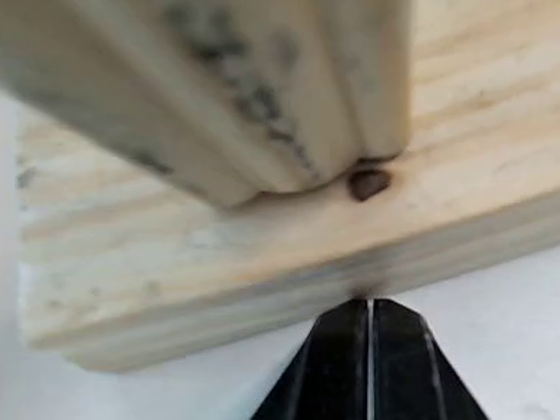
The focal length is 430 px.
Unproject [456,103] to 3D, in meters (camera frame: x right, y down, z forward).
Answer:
(0.035, -0.021, 0.085)

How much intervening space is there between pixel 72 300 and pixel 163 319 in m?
0.016

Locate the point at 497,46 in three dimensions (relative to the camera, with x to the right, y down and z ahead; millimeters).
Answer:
(45, -34, 89)

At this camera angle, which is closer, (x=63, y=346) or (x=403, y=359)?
(x=403, y=359)

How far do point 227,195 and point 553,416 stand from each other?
7.9 cm

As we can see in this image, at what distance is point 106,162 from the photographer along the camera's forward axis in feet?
0.311

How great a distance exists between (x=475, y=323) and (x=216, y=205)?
62mm

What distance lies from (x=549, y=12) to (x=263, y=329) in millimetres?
91

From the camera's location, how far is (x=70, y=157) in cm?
9.7

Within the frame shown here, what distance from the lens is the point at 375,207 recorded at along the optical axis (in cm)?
7.9

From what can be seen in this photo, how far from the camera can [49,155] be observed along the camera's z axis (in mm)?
99

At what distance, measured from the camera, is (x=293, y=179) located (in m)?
0.077

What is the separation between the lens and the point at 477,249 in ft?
0.271

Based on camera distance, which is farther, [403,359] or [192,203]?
[192,203]

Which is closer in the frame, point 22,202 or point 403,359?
point 403,359

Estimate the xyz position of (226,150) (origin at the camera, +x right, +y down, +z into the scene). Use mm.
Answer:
(-7, -8, 67)

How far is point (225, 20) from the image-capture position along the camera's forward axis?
0.176 feet

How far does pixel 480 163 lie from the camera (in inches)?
3.08

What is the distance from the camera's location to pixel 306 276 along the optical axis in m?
0.080

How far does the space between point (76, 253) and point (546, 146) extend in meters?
0.090
